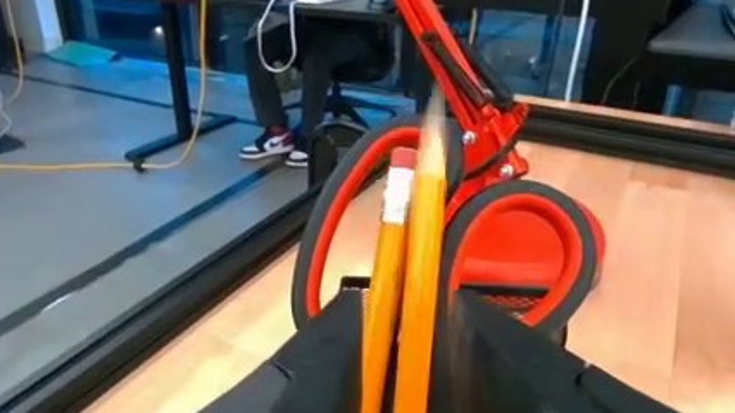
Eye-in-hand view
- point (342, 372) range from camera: 71 mm
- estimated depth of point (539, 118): 628 mm
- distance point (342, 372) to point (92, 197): 2581 mm
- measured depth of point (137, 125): 3185 mm
